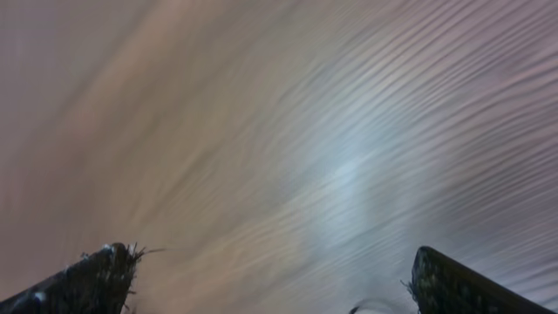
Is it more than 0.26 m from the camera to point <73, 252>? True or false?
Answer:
true
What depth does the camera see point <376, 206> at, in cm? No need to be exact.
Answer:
Maybe 31 cm.
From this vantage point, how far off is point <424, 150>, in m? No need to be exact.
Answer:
0.29 m from the camera.
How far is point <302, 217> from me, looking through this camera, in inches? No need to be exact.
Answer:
13 in or so.
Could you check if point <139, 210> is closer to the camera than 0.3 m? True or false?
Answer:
false
